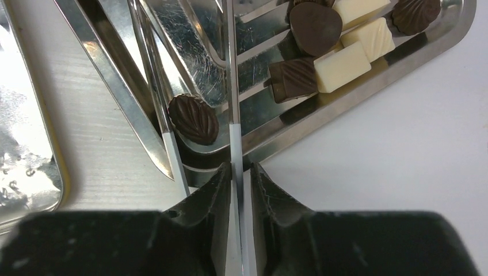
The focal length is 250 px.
> So if the cream block @ (339, 67) were to go to where the chocolate @ (192, 115) is, what's that move in the camera's left/right, up/down and forward/back?
Left: 9.2 cm, down: 3.2 cm and back: 1.1 cm.
> Does the cream block @ (339, 67) have a width above 4 cm? Answer yes or no.
No.
> Does the chocolate @ (192, 115) measure under 4 cm across? Answer yes or no.
Yes.
> Against the cream block @ (339, 67), is the steel tray @ (187, 20) positioned right or left in this shot?
Left.
> The cream cube @ (356, 11) is fixed in place; which horizontal direction should the chocolate @ (192, 115) be shifted to reach it?
Right.
> In the image, going from the steel tray @ (187, 20) to the chocolate @ (192, 115), is the direction up or down?
Down.
> Where is the cream block @ (339, 67) vertically in the frame compared to the cream cube @ (356, 11), up or down?
Down.
